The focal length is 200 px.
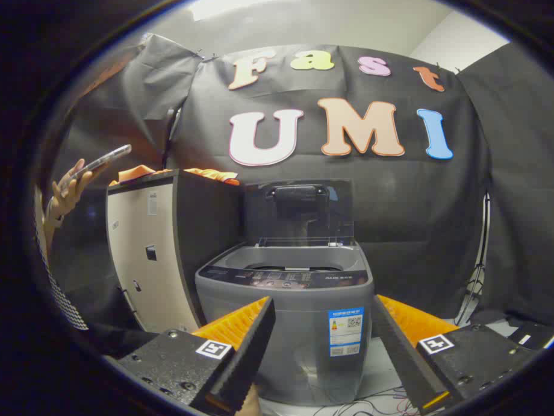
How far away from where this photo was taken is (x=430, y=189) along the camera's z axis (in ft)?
1.852

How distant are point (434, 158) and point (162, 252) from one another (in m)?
0.890

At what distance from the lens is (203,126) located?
70.2 cm

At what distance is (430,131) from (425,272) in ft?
2.220

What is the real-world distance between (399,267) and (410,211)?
244mm

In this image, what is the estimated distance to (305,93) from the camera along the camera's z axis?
25.55 inches

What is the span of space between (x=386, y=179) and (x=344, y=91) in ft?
1.432

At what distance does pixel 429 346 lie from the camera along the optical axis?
1.63 inches

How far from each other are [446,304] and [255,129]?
1.191 m

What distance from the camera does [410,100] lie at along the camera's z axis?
1.887ft

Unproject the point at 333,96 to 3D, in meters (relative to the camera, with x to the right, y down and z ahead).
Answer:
(0.185, -0.500, 0.626)

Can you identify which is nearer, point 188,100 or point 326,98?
point 326,98

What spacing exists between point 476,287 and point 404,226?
21.62 inches

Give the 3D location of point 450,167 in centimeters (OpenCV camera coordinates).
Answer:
(67.1, -20.9, 54.9)

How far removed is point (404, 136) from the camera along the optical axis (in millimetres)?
578

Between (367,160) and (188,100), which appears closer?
(367,160)

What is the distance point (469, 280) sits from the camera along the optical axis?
0.503m

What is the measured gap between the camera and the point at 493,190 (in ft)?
1.449

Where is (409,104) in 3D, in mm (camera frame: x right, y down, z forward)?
(506, -518, 577)

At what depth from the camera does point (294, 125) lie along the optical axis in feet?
2.107
